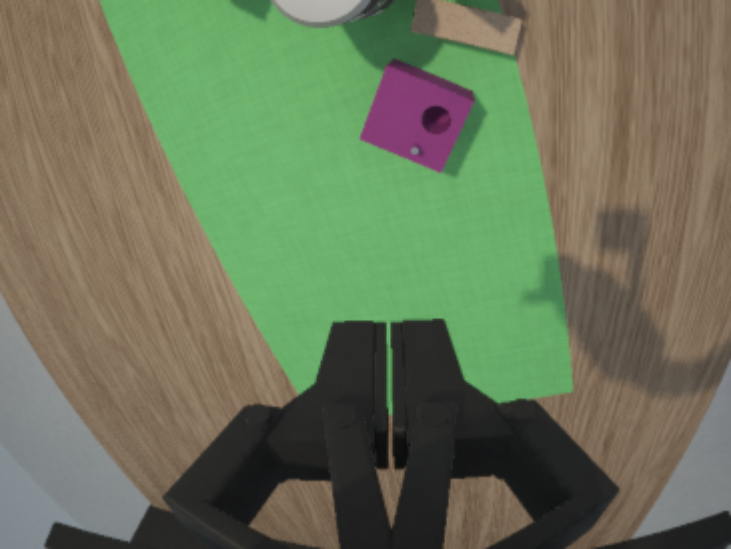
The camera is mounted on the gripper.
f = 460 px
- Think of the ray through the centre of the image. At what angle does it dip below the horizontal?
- Roughly 53°.
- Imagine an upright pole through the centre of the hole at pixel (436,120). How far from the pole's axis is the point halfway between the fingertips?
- Roughly 2.4 cm.
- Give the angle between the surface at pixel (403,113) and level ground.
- Roughly 0°.
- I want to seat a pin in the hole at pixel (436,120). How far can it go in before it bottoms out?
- Roughly 3.1 cm.
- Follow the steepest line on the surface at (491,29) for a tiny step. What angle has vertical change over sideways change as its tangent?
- Roughly 0°.
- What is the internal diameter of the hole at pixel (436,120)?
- Roughly 2.3 cm.
